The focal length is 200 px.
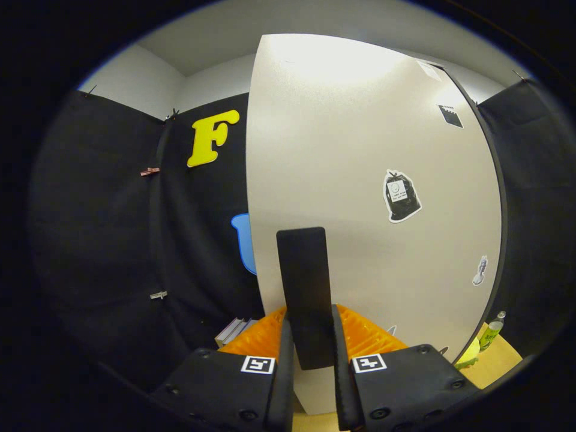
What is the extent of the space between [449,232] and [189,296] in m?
0.982

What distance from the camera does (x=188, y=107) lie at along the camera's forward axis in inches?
37.94

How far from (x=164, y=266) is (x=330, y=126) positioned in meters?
0.975

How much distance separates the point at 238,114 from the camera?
83.8 cm

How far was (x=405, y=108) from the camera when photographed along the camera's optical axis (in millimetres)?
163

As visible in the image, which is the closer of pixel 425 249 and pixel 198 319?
pixel 425 249

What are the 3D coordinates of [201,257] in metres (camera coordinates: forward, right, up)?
(0.788, -0.384, -0.199)

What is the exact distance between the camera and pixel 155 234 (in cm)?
81.2

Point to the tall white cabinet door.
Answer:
[370, 197]

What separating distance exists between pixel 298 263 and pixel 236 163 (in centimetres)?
79.6

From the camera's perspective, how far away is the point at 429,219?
0.543 ft

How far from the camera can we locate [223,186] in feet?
2.690

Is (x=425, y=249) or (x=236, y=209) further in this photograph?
(x=236, y=209)

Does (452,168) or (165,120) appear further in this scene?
(165,120)

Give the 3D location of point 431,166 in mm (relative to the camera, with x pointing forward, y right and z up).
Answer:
(165, 153, 65)

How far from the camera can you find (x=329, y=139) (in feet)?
0.540

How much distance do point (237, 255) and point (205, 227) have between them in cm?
20.6

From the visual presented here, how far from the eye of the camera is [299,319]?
0.383ft
